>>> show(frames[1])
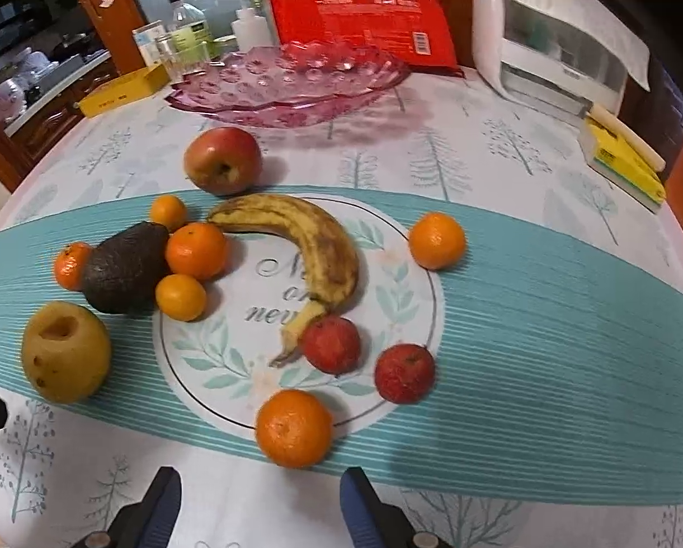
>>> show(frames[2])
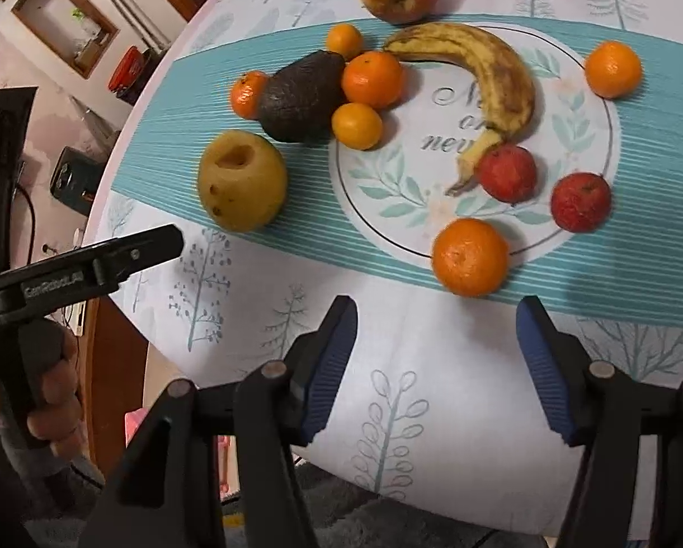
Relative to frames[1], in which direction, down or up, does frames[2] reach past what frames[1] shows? down
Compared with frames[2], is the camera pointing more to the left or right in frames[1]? right
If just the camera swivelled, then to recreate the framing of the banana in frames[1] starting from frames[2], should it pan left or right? right
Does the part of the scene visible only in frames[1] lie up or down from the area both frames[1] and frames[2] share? up
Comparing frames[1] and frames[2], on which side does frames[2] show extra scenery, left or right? left
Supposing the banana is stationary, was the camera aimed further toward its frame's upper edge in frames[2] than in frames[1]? no
